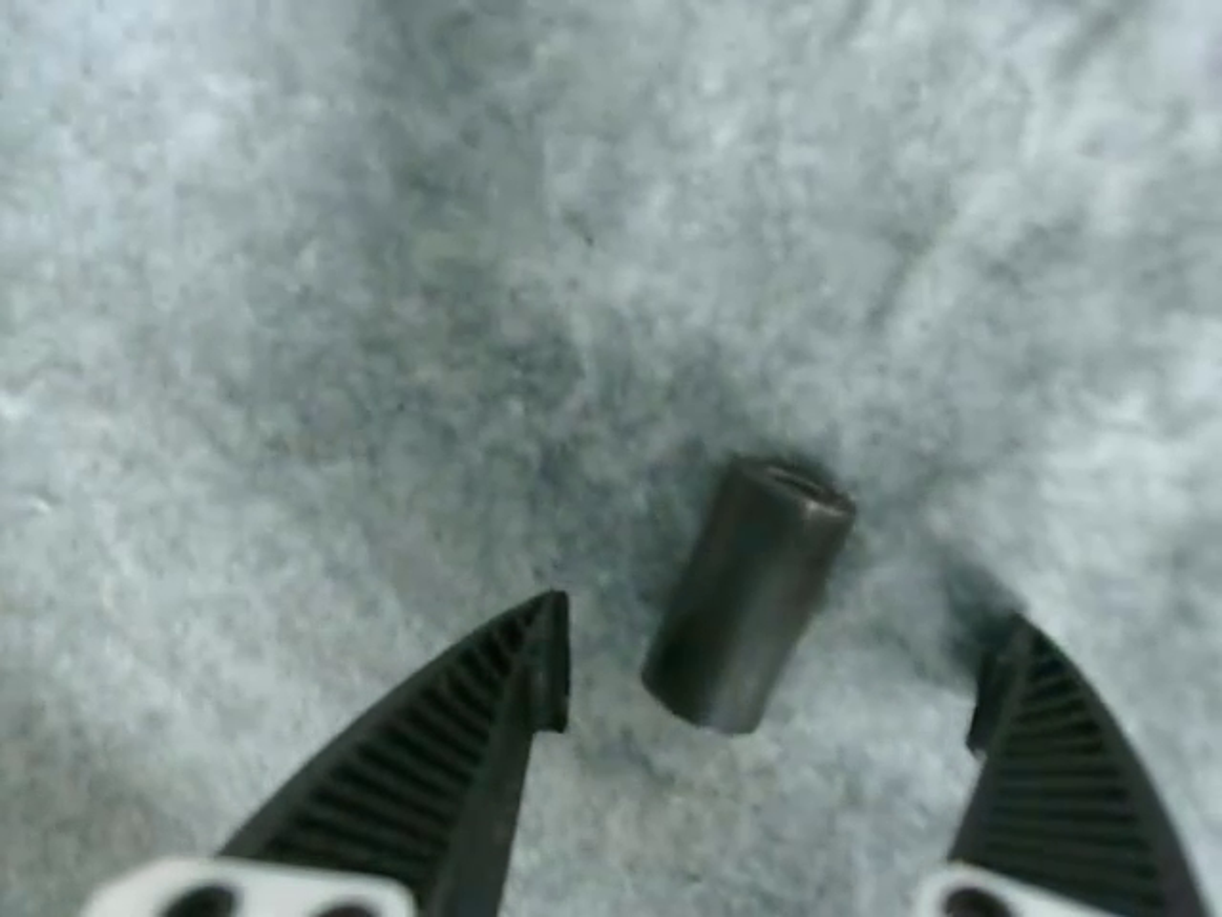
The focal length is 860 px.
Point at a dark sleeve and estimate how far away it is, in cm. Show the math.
Pixel: (749, 593)
Edge pixels: (691, 722), (806, 460)
Span in the image = √((806 − 691)² + (722 − 460)²) = 286 px
True span ≈ 3.9 cm
Depth = focal length × true span / span in the image = 860 × 3.9 / 286 = 11.7 cm
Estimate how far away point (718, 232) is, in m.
0.12
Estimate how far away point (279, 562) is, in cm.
14.3
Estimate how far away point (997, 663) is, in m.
0.11
